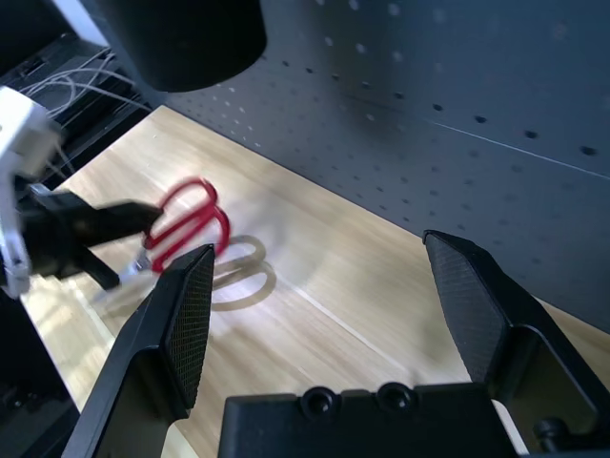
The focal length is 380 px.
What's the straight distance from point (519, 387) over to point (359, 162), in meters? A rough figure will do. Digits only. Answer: 0.22
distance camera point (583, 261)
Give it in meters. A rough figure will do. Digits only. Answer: 0.21
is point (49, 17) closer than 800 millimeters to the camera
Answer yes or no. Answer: No
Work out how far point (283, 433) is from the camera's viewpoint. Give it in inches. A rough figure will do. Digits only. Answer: 2
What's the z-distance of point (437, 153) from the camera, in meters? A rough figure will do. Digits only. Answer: 0.22
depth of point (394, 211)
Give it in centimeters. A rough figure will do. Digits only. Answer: 31
